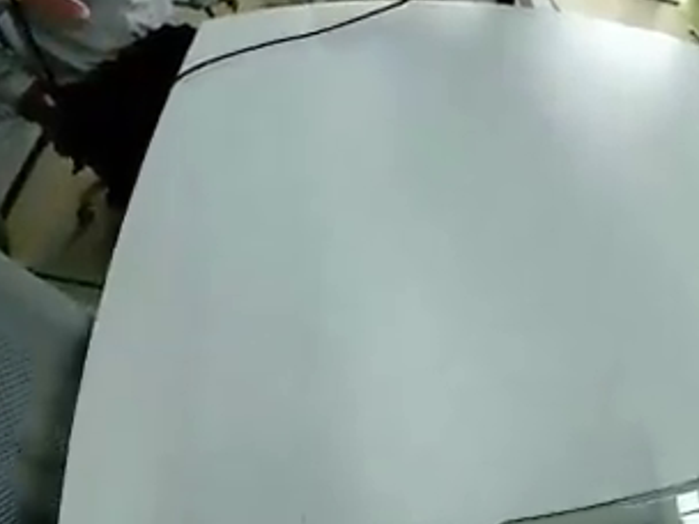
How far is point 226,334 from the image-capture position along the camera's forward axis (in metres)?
0.251

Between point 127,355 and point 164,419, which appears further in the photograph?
point 127,355

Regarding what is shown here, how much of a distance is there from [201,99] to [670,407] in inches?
17.07

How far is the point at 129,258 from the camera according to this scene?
0.963ft

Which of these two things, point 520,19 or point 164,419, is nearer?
point 164,419

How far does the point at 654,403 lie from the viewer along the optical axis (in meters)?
0.219

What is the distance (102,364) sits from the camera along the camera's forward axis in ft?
0.795

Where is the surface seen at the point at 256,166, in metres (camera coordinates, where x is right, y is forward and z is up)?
(-0.065, 0.345, 0.071)

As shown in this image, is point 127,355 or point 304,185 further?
point 304,185

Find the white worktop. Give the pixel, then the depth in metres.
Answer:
(504, 244), 0.290 metres

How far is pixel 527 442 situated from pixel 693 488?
88 millimetres

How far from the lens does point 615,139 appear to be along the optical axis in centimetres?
37.7

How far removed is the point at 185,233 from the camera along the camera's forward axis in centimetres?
30.4

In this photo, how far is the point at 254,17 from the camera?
0.562 metres

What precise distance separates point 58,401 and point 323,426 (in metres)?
0.158

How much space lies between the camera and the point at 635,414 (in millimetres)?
215

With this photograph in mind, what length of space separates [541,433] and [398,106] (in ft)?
0.925

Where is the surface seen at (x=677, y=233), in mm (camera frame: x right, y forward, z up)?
(245, 304, 35)
